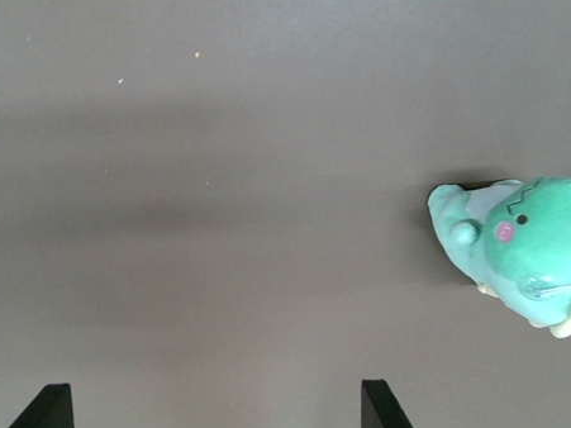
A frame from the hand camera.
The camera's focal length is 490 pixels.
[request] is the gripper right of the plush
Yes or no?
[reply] no
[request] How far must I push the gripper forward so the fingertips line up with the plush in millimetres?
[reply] approximately 214 mm
